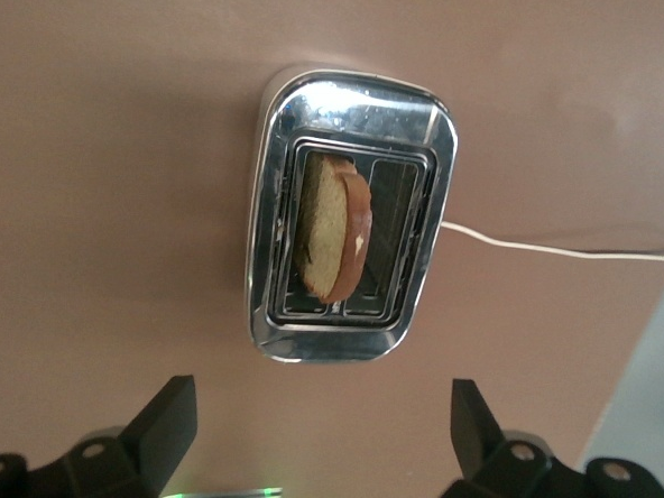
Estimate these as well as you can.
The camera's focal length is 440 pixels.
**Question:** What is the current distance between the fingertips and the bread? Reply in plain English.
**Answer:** 16.4 cm in a straight line.

